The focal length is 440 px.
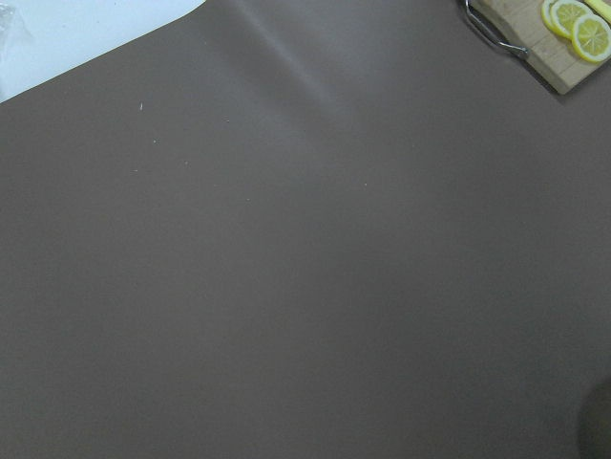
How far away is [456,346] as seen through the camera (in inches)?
16.19

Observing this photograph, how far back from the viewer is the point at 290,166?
0.449 metres

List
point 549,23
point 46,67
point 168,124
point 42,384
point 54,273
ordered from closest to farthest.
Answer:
point 42,384, point 54,273, point 168,124, point 46,67, point 549,23

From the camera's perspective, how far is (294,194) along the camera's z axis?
44.0cm

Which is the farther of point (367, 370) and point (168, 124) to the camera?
point (168, 124)

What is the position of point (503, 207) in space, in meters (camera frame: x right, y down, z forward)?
(0.206, -0.026, 0.462)

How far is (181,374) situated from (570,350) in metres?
0.361

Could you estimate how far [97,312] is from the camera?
386mm

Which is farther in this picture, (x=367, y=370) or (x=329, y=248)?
(x=329, y=248)

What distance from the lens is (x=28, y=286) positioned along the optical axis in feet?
1.267

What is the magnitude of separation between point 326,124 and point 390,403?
0.280 m

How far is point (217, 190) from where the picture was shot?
432 mm

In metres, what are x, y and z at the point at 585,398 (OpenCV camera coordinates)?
(0.259, 0.154, 0.410)

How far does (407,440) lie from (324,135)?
0.984ft

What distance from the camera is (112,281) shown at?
0.395 m

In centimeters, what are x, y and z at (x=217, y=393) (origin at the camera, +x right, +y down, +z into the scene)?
(-7.5, 13.7, 37.6)

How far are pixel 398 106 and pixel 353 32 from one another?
0.105 m

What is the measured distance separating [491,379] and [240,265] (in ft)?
0.828

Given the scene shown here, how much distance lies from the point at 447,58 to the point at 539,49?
0.108 meters

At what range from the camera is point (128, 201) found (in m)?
0.420

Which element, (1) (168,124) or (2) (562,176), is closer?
(1) (168,124)

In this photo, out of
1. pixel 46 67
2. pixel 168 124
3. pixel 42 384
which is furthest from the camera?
pixel 46 67

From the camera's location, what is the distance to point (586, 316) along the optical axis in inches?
17.11
